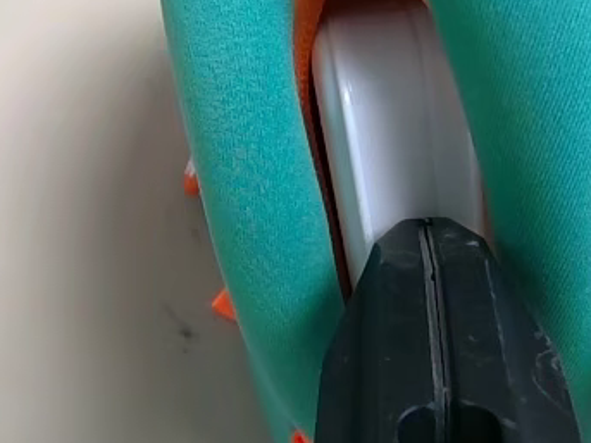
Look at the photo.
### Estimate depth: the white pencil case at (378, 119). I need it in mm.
111mm

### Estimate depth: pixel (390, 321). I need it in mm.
87mm

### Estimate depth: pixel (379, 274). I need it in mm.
97mm

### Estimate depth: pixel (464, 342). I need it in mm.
82mm

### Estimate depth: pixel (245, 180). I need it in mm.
107mm

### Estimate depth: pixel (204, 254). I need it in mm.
305mm

